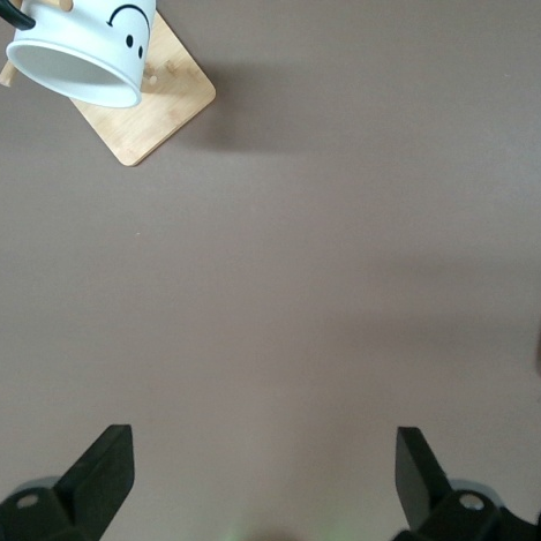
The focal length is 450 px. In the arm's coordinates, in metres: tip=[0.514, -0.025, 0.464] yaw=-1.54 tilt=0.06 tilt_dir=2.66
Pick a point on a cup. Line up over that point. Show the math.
Cup: at (85, 51)
Spot straight below the gripper: (296, 279)
Gap right in the picture ≈ -0.137 m
Gap up in the picture ≈ 0.202 m
Picture right, in the arm's axes = (cos(yaw), sin(yaw)) = (cos(-1.54), sin(-1.54)) = (0.031, -1.000)
Picture up, in the arm's axes = (-sin(yaw), cos(yaw)) = (1.000, 0.031)
Move = gap right × picture right + gap up × picture up = -0.137 × (0.031, -1.000) + 0.202 × (1.000, 0.031) = (0.198, 0.143) m
Goal = tip + move = (0.514, -0.025) + (0.198, 0.143) = (0.712, 0.118) m
Distance to move = √(0.198² + 0.143²) = 0.244 m
Lined up before moving (within 0.02 m)? 0.244 ≥ 0.02, so no
